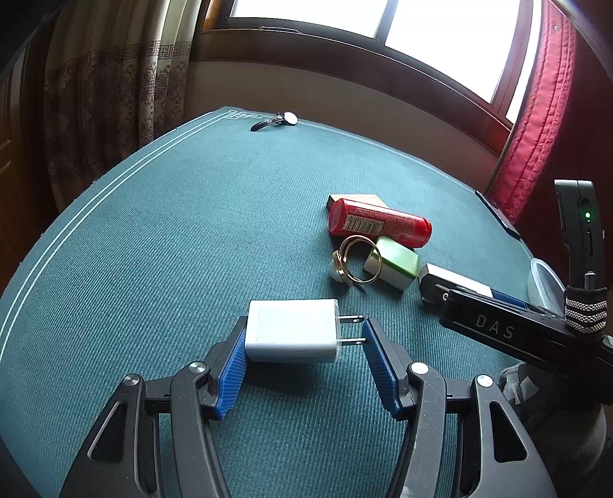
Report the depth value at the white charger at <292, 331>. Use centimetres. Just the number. 10.3
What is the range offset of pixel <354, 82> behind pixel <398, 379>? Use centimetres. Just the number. 43.7
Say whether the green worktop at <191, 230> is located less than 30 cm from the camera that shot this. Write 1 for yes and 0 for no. 1
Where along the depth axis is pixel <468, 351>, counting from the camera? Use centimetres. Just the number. 14.8
